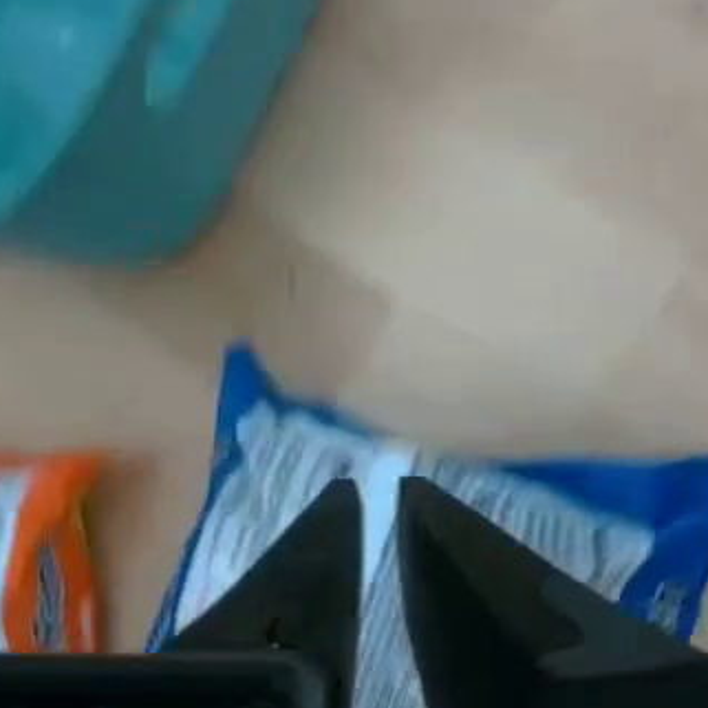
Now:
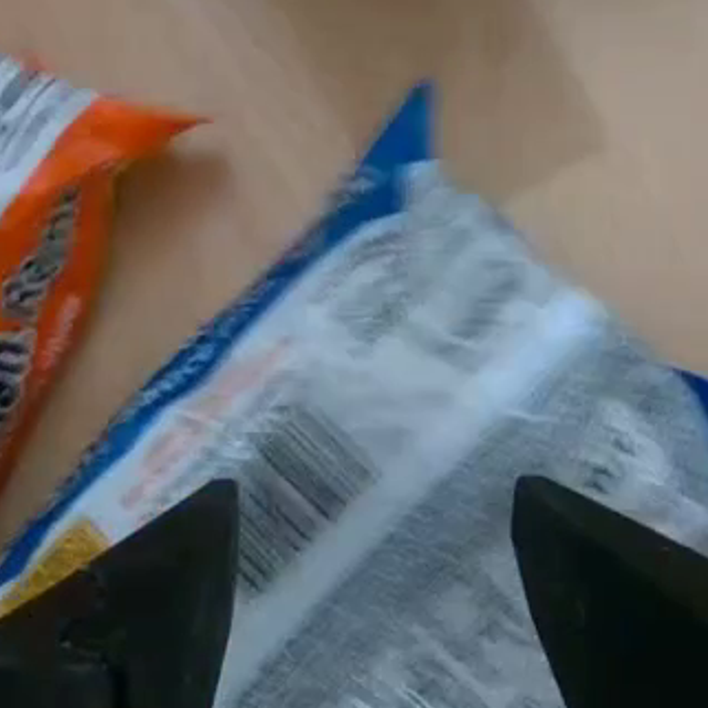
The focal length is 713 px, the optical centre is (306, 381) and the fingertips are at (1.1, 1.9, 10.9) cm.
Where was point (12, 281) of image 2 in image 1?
[35, 624]
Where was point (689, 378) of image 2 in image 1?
[514, 469]
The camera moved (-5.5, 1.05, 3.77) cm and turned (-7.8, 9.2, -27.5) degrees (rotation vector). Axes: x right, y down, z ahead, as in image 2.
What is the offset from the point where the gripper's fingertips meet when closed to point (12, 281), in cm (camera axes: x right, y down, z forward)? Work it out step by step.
Match in image 1: (35, 624)
Lens distortion: small
Without the rotation = (35, 624) rotated by (7.8, -9.2, 27.5) degrees = (-160, 352)
Shift in x = -160 − 12 = -172 px
Pixels from centre = -160 − 306 = -466 px
Depth = (focal length × move right − pixels from centre × move ahead) ÷ shift = (713 × (-5.5) − (-466) × 3.77) ÷ (-172) = (-3921.5 − (-1756.82)) ÷ (-172) = -2164.68 ÷ (-172) = 12.6 cm
Right of the camera = (x − centre x) × depth ÷ focal length = (12 − 306) × 12.6 ÷ 713 = -5.2 cm
Down from the camera = (y − centre y) × depth ÷ focal length = (281 − 381) × 12.6 ÷ 713 = -1.8 cm
Offset = (right, down, depth) − fingertips = (-5.2, -1.8, 12.6) − (1.1, 1.9, 10.9) = (-6.3, -3.7, 1.7) cm
If I closed now, would that point be between the fingertips? no
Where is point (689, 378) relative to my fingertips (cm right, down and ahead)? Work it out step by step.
Match in image 1: (514, 469)
Lens distortion: small
Without the rotation = (514, 469) rotated by (7.8, -9.2, 27.5) degrees = (358, 430)
Shift in x = 358 − 689 = -331 px
Pixels from centre = 358 − 306 = 52 px
Depth = (focal length × move right − pixels from centre × move ahead) ÷ shift = (713 × (-5.5) − 52 × 3.77) ÷ (-331) = (-3921.5 − 196.04) ÷ (-331) = -4117.54 ÷ (-331) = 12.4 cm
Right of the camera = (x − centre x) × depth ÷ focal length = (689 − 306) × 12.4 ÷ 713 = 6.7 cm
Down from the camera = (y − centre y) × depth ÷ focal length = (378 − 381) × 12.4 ÷ 713 = -0.1 cm
Offset = (right, down, depth) − fingertips = (6.7, -0.1, 12.4) − (1.1, 1.9, 10.9) = (5.6, -2.0, 1.5) cm
If I closed now, would that point be between the fingertips? no
